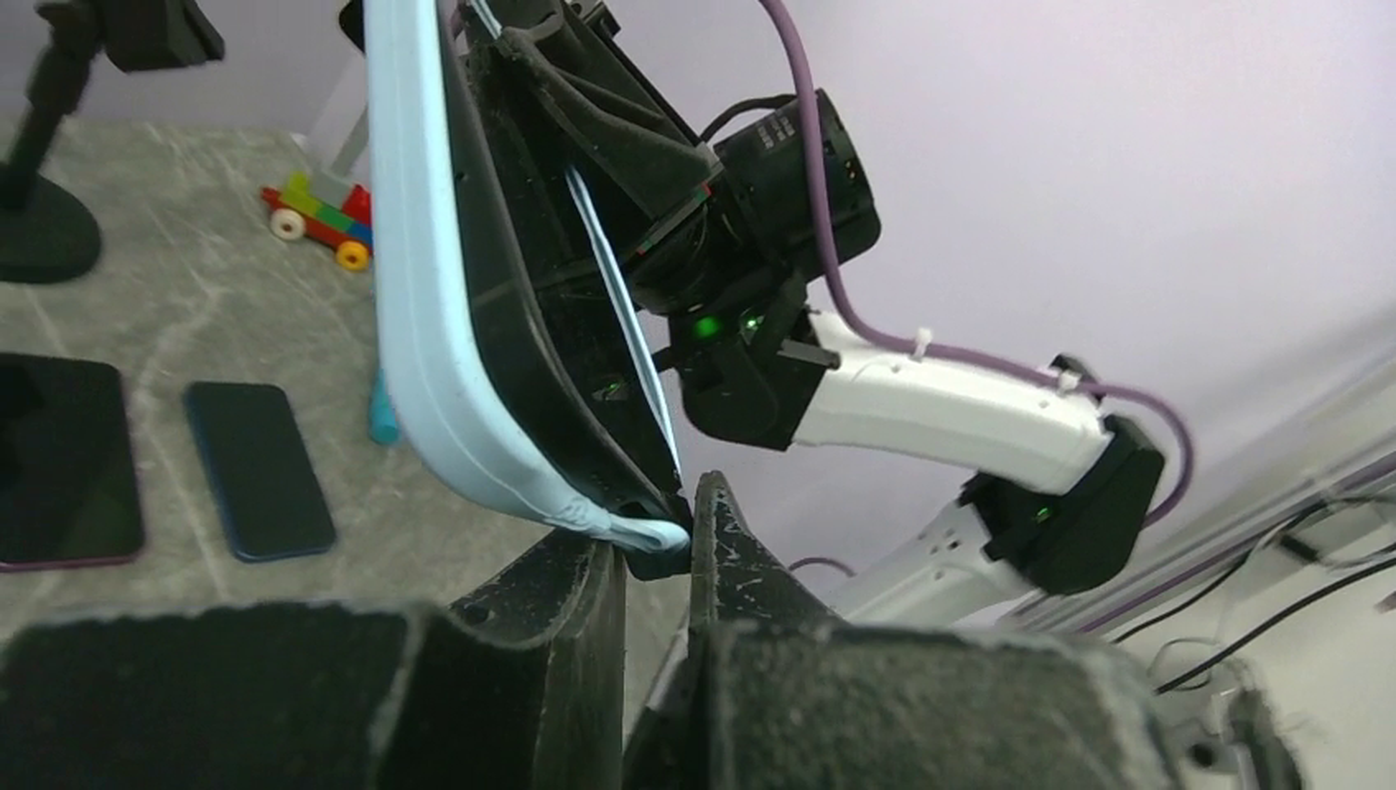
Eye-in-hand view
1. Compare the depth of the black phone seen at 279,525 and the dark phone seen at 69,494. Which is farther?
That would be the black phone.
2. Could you tell me whether the black phone seen at 279,525 would fit into a gap 0.04 metres wide? Yes or no?
No
